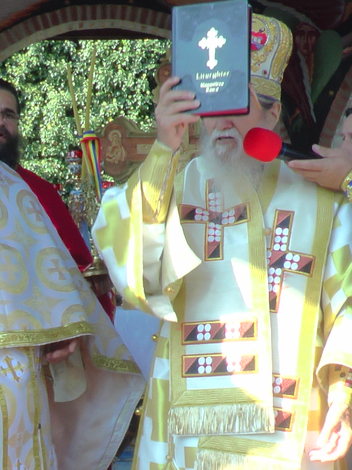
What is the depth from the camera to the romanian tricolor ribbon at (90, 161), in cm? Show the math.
Edges: (92, 130), (98, 201)
Real size across the view ≈ 23.0 cm
Size in pixels = sqrt((98 - 92)^2 + (201 - 130)^2) = 71 px
Focal length ≈ 1160 px
Distance from the camera = focal length * real size / size in pixels = 1160 * 23.0 / 71 = 375.8 cm
